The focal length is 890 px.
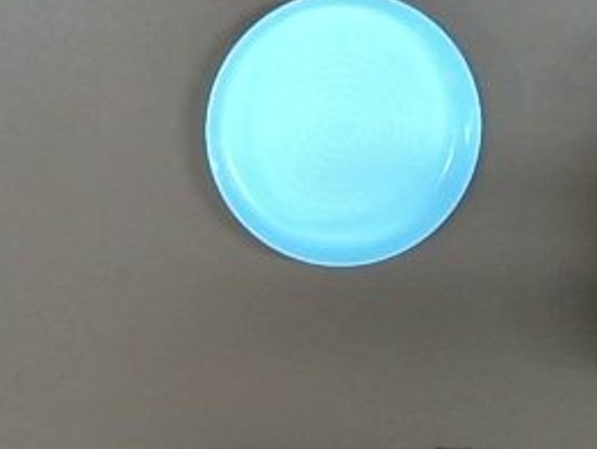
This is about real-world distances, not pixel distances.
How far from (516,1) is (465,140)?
0.10 m

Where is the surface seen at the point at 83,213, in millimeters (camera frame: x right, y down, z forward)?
(-150, -8, 605)

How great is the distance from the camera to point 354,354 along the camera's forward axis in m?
0.65

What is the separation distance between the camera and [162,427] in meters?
0.64

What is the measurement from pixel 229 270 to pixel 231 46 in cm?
15.6

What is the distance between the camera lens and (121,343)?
0.62m

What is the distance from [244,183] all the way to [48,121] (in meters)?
0.14

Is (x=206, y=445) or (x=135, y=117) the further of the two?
(x=206, y=445)

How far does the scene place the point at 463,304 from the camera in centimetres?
64.8

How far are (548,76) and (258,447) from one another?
33.5 cm

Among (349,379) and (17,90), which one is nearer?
(17,90)

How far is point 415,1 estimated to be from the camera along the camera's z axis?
605 millimetres

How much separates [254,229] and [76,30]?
0.593 feet

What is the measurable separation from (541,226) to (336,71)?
18.5cm

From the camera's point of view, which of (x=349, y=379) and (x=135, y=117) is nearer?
(x=135, y=117)

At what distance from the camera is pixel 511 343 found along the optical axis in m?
0.66

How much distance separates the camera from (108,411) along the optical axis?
0.63 meters

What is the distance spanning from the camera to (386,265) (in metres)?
0.64

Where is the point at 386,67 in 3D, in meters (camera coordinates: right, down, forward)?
(0.059, -0.108, 0.607)

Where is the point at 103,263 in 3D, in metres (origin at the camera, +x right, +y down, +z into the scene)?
(-0.137, 0.027, 0.613)

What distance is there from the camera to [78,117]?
0.59 metres
